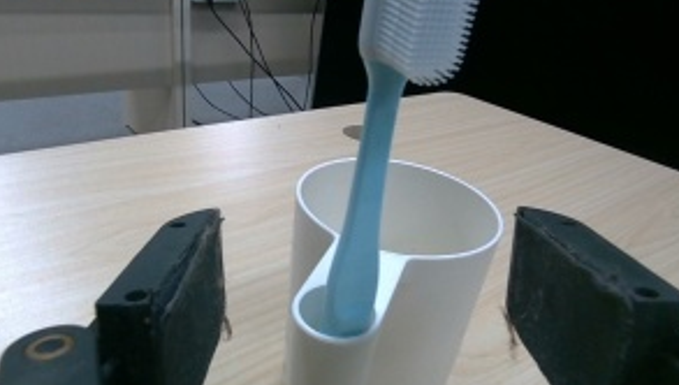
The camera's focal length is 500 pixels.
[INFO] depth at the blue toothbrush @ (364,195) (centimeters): 10.1
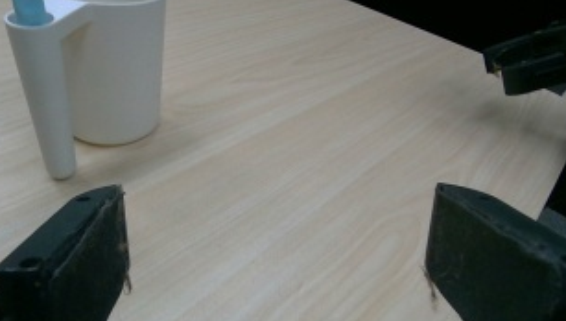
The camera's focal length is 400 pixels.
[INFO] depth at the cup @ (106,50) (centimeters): 22.0
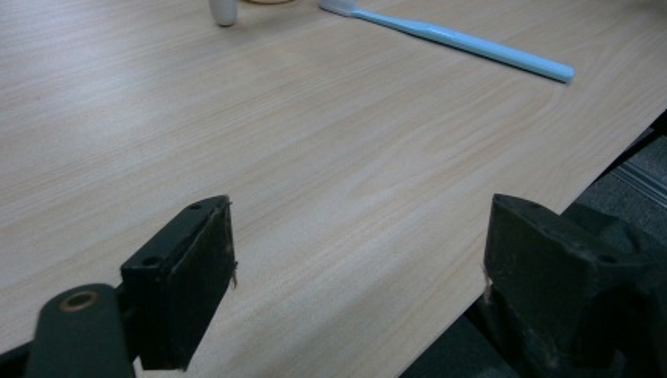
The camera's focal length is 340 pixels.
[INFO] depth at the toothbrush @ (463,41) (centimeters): 23.9
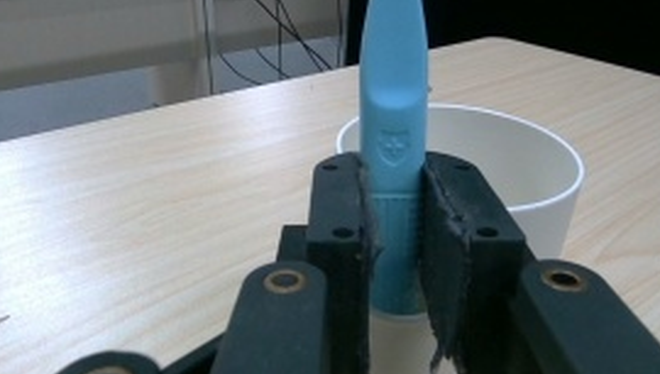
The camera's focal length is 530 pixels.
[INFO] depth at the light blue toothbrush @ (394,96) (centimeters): 8.4
